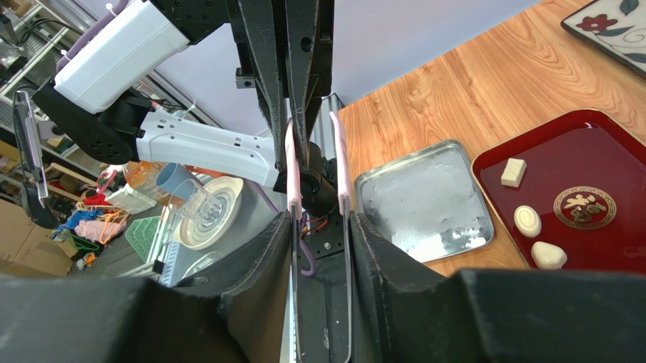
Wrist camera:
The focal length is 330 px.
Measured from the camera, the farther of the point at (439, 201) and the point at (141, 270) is the point at (141, 270).
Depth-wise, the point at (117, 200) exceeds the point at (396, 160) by 92 inches.
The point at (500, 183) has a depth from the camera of 17 inches.
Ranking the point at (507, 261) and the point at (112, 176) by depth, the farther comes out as the point at (112, 176).
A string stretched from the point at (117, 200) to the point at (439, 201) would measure 124 inches.
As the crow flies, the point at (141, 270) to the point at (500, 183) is 31 inches.
